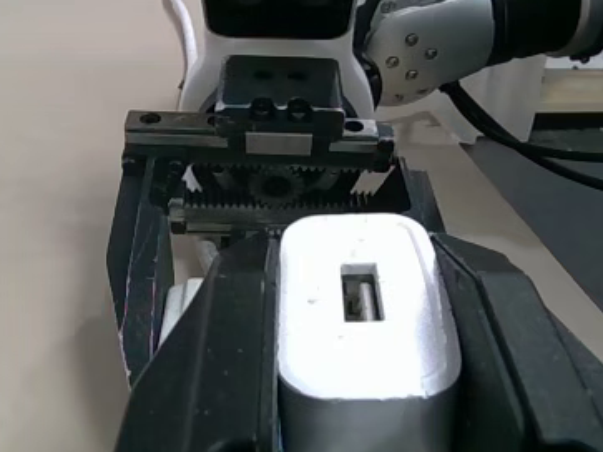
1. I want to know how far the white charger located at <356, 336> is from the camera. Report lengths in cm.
The camera is 7.9 centimeters from the white charger located at <356, 336>.
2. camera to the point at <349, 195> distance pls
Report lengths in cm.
The depth is 19.6 centimeters.
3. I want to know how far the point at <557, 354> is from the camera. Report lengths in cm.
The camera is 6.9 centimeters from the point at <557, 354>.
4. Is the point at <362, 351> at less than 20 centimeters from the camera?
yes
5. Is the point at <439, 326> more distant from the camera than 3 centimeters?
yes
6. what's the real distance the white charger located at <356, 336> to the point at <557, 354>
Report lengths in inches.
Approximately 0.9 inches.
